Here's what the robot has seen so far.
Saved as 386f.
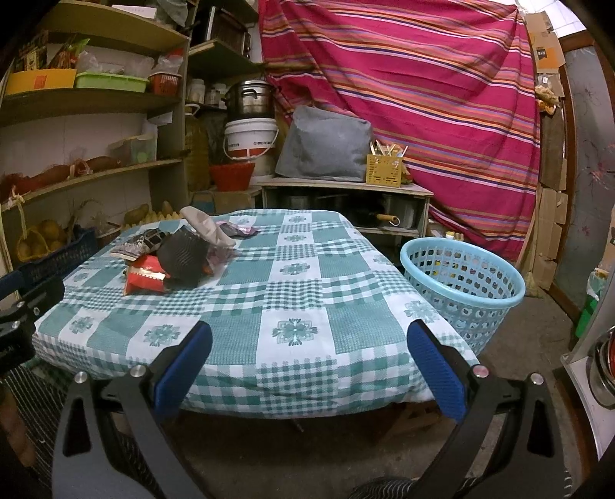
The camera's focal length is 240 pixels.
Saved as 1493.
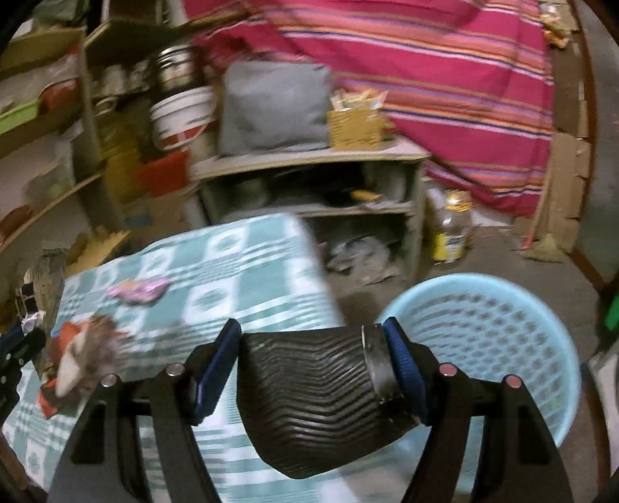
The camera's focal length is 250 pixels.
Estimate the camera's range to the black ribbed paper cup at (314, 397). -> Close to 90 millimeters.
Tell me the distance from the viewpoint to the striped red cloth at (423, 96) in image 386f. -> Maybe 1024 millimeters.
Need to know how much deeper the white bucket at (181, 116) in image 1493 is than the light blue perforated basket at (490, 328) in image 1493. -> Around 535 millimeters, I think.
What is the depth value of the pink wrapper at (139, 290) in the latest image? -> It's roughly 340 millimeters from the lens.
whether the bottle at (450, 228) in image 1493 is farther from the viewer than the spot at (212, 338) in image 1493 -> yes
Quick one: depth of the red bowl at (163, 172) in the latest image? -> Approximately 746 millimeters.
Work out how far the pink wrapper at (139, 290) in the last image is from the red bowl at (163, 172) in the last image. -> ~588 millimeters
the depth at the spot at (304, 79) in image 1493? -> 652 millimeters from the camera.
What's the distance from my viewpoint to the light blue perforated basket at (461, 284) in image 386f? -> 459 millimeters.
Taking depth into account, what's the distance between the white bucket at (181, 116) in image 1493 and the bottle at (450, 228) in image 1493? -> The distance is about 1230 millimeters.
